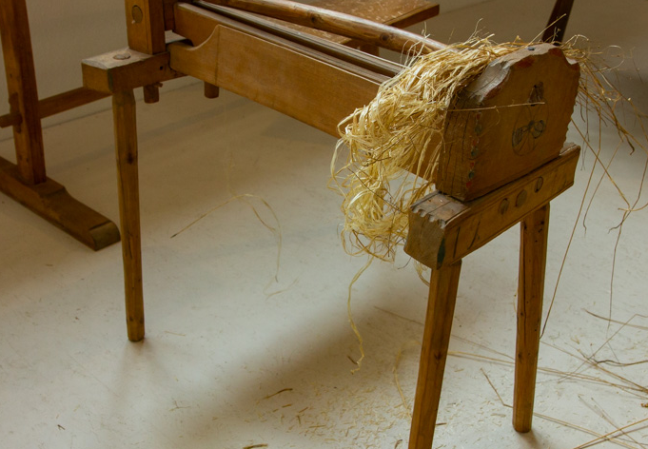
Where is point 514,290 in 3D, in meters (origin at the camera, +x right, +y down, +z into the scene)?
(0.51, 0.18, 2.14)

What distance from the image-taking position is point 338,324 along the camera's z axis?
1971mm

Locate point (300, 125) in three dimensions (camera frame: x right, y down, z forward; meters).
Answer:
(-0.09, -0.37, 3.03)

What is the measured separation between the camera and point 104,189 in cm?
250

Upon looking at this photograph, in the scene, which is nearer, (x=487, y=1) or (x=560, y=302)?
(x=560, y=302)

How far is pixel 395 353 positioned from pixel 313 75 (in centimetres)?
80

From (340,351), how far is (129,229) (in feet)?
1.85

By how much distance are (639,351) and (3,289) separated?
5.22 ft

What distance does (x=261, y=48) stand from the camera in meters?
1.41

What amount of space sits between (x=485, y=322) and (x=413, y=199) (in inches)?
31.3

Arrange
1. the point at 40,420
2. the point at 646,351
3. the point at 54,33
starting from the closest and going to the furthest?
the point at 40,420 < the point at 646,351 < the point at 54,33

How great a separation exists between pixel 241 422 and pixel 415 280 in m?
0.73

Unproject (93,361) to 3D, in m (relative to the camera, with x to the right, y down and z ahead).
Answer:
(-0.53, 0.31, 1.81)

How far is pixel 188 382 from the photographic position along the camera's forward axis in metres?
1.76

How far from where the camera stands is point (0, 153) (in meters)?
2.68

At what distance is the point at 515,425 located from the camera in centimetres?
168

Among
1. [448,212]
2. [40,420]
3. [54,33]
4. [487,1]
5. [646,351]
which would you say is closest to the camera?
[448,212]

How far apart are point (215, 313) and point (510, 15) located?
3.01 m

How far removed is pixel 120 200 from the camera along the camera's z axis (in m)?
1.76

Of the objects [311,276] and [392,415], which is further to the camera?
[311,276]

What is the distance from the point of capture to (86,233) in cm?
221

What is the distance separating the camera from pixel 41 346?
1840mm

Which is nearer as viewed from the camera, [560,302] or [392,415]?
[392,415]
